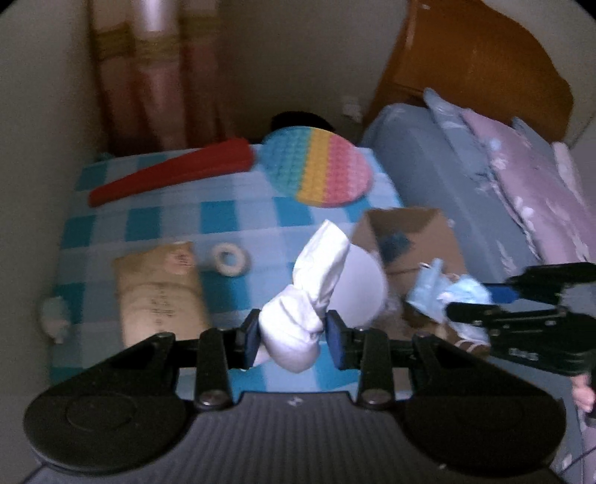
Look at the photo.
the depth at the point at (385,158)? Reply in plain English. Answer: The z-distance from the camera to the point at (385,158) is 99.5 centimeters.
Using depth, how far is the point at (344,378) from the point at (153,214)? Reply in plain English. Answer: The estimated distance from the point at (153,214) to the point at (344,378) is 32.9 centimeters.
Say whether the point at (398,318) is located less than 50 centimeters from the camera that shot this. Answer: yes
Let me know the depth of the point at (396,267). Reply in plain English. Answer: The point at (396,267) is at a depth of 37.4 centimeters.
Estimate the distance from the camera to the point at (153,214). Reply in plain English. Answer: The point at (153,214) sits 35.3 centimeters from the camera.
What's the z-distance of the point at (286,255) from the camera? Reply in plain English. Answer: The range from the camera to the point at (286,255) is 36.0 centimeters.
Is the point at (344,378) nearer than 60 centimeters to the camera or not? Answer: yes
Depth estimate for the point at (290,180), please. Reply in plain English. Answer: In this image, the depth of the point at (290,180) is roughly 42.0 centimeters.
